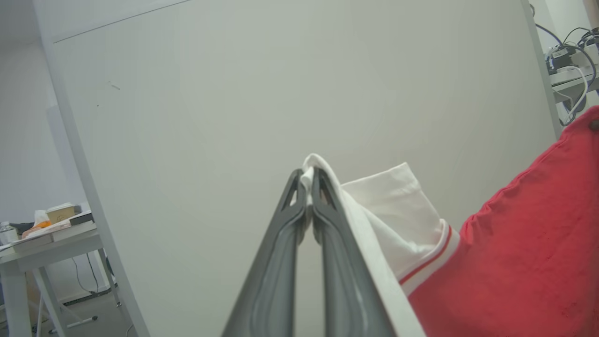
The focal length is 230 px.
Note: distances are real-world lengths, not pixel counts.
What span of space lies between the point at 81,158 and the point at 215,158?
320 mm

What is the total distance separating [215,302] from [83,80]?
633 millimetres

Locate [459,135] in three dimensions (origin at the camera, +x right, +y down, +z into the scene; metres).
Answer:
(0.412, -0.064, 0.585)

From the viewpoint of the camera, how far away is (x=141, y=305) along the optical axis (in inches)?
22.24

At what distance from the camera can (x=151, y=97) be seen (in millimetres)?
547

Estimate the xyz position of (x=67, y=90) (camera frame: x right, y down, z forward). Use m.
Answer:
(-0.554, -0.166, 0.514)

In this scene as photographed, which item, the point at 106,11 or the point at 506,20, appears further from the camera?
the point at 506,20

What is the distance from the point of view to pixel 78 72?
0.52 metres

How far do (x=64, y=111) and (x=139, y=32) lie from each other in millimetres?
256

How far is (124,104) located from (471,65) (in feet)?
2.88

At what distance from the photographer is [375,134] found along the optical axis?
0.57 metres

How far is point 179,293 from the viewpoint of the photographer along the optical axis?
568 millimetres

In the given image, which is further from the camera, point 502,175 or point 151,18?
point 502,175

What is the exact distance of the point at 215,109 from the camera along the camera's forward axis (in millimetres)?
555

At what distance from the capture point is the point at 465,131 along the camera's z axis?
586mm

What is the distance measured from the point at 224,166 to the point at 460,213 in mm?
620

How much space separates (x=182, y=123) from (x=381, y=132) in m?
0.49

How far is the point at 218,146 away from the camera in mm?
559

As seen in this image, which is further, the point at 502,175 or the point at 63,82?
the point at 502,175

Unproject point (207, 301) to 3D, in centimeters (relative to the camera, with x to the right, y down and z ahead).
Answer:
(-23.7, 36.2, 57.1)

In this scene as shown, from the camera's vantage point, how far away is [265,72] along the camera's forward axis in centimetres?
55.7
